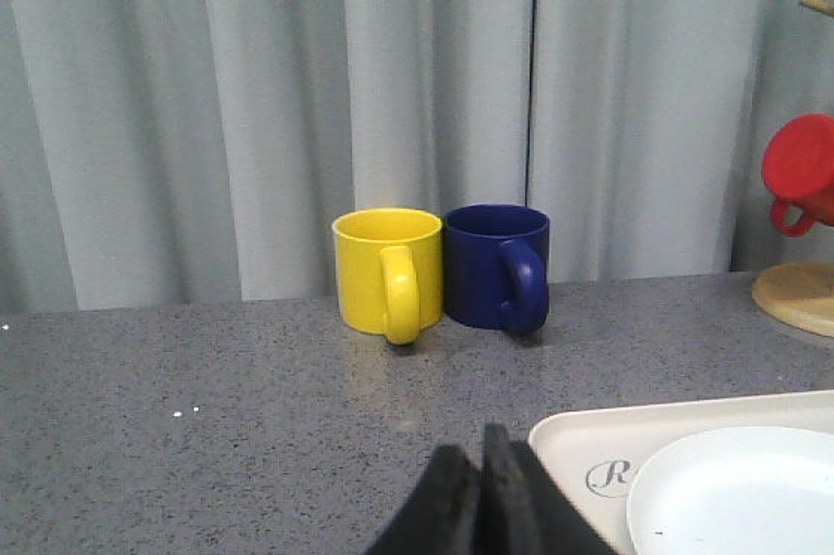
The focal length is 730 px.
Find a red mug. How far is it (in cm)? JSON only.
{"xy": [827, 167], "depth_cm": 51.7}
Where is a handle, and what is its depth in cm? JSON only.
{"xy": [403, 302], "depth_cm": 53.2}
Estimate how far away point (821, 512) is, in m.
0.394
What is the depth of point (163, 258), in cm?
64.4
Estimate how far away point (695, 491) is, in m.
0.406
